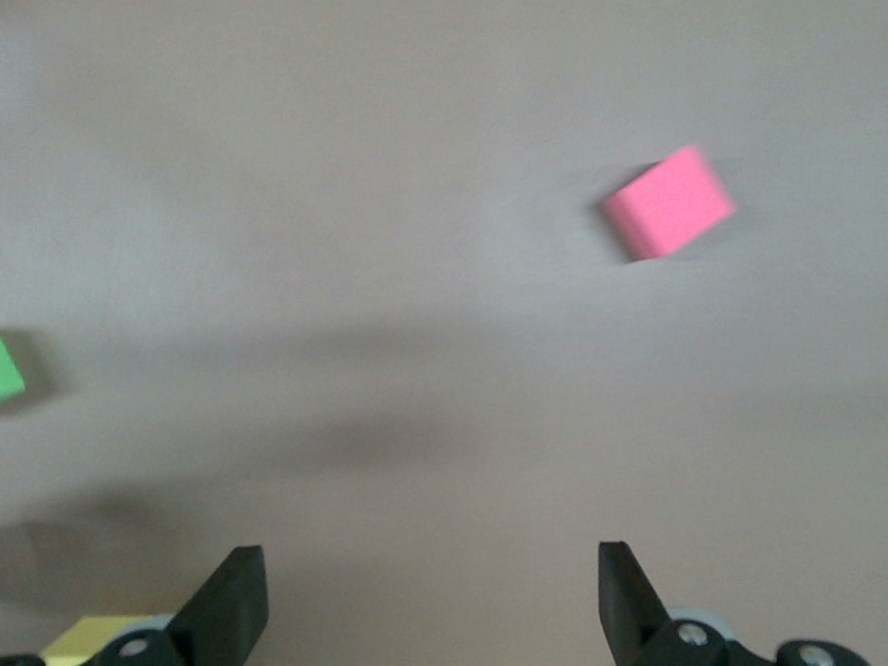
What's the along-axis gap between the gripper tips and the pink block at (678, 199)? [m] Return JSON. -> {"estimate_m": 0.265}
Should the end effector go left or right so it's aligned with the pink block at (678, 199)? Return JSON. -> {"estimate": "right"}
